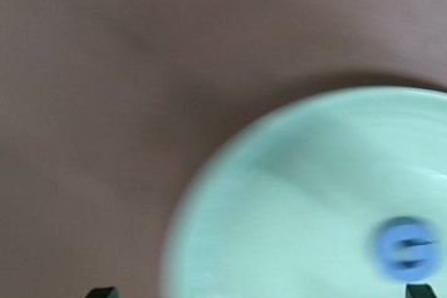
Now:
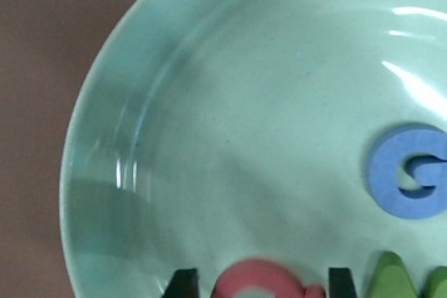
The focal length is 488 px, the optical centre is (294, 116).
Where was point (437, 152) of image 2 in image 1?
[423, 238]
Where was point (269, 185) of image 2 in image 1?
[307, 267]
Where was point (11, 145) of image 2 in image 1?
[129, 253]
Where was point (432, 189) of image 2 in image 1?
[418, 262]
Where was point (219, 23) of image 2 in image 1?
[262, 169]
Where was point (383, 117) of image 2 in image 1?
[380, 217]
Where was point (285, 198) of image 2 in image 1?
[319, 274]
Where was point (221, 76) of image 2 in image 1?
[267, 200]
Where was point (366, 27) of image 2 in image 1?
[361, 160]
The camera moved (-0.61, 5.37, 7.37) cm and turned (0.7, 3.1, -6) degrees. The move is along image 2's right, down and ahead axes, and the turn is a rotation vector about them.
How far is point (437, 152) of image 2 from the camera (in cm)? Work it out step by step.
Match in image 1: (423, 238)
Lens distortion: small
Corrected for the turn = (423, 238) rotated by (-0.7, -3.1, 6) degrees = (382, 254)
Shift in y = 254 - 152 = 102 px
Pixels from centre = 254 - 116 = 138 px
Depth = (focal length * move down - pixels from centre * move ahead) / shift = (488 * 5.37 - 138 * 7.37) / 102 = (2620.56 - 1017.06) / 102 = 1603.5 / 102 = 15.7 cm
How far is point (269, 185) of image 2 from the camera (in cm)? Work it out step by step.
Match in image 1: (307, 267)
Lens distortion: small
Corrected for the turn = (307, 267) rotated by (-0.7, -3.1, 6) degrees = (264, 273)
Shift in y = 273 - 185 = 88 px
Pixels from centre = 273 - 116 = 157 px
Depth = (focal length * move down - pixels from centre * move ahead) / shift = (488 * 5.37 - 157 * 7.37) / 88 = (2620.56 - 1157.09) / 88 = 1463.47 / 88 = 16.6 cm
